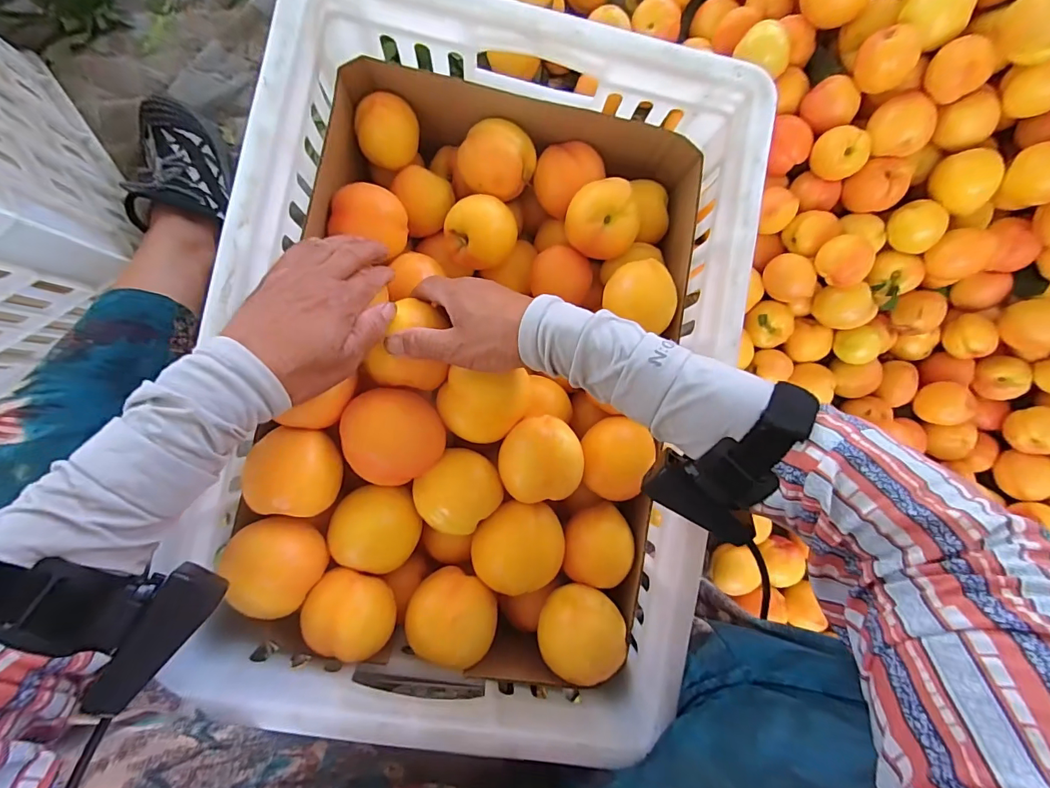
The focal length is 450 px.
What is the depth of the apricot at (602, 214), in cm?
39.5
